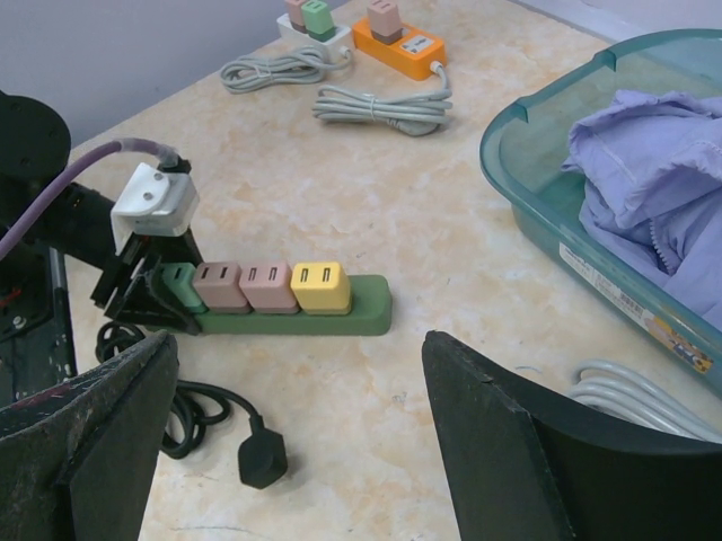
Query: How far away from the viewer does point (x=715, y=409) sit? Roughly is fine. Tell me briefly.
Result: The estimated depth of point (x=715, y=409) from the camera is 34 cm.
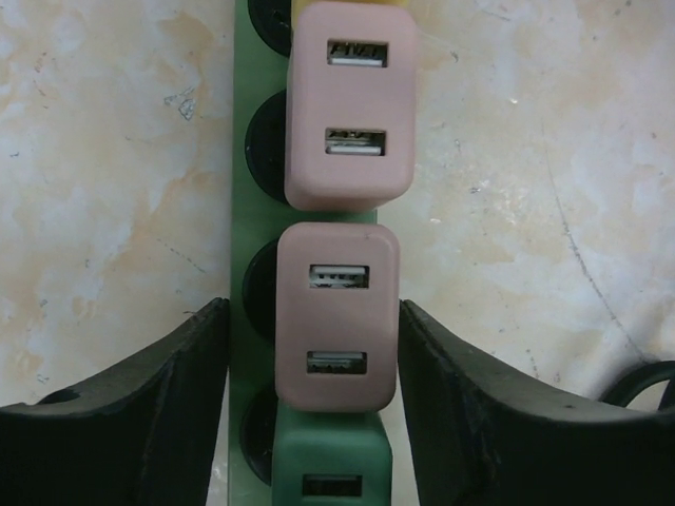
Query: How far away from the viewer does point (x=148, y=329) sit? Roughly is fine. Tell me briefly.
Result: The estimated depth of point (x=148, y=329) from the camera is 17 cm.
